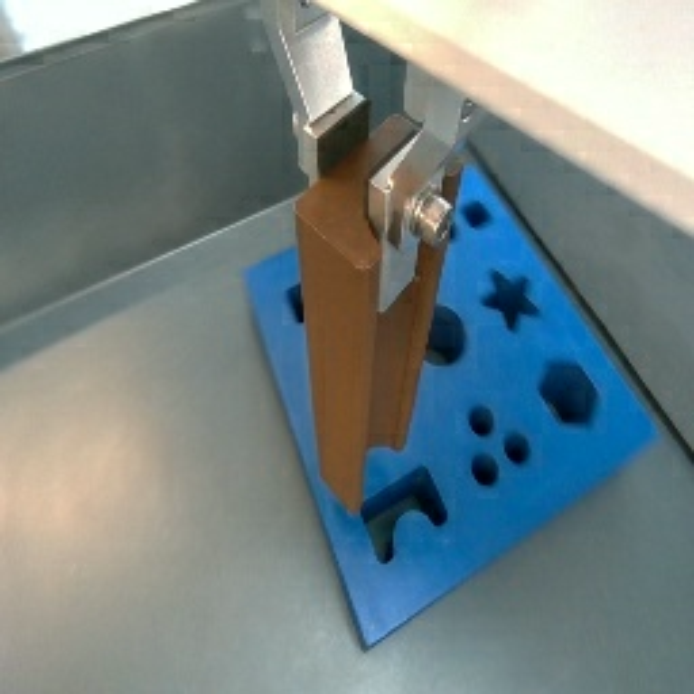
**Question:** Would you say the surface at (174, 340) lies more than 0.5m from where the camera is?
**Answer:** no

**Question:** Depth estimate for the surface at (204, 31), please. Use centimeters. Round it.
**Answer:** I'd estimate 34cm.

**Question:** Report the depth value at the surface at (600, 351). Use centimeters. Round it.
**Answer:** About 32cm from the camera.

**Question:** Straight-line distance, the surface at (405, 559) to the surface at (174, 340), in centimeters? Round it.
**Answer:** Straight line: 25cm.

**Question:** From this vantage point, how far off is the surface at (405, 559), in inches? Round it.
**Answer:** Somewhere near 10in.

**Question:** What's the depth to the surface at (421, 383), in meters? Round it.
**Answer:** Its depth is about 0.31m.

